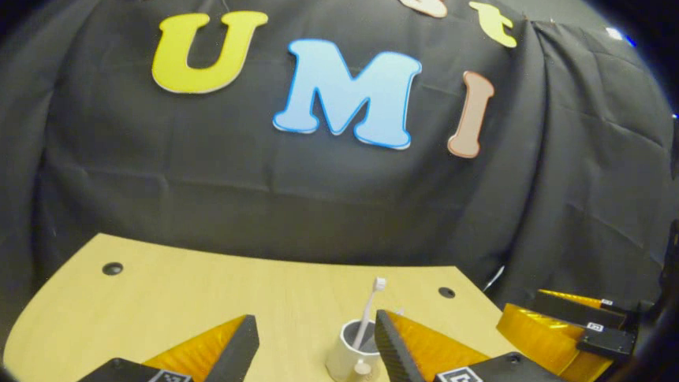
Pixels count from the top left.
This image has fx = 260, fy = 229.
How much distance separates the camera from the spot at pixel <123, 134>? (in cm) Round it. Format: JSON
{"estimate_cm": 45}

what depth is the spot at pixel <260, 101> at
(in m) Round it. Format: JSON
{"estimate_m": 0.52}

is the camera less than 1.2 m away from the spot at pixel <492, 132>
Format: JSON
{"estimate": true}

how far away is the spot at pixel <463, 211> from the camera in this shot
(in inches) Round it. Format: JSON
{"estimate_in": 25}

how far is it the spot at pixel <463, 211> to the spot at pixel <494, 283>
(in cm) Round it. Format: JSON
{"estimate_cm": 30}

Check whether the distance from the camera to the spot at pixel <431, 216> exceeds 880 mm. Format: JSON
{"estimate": false}

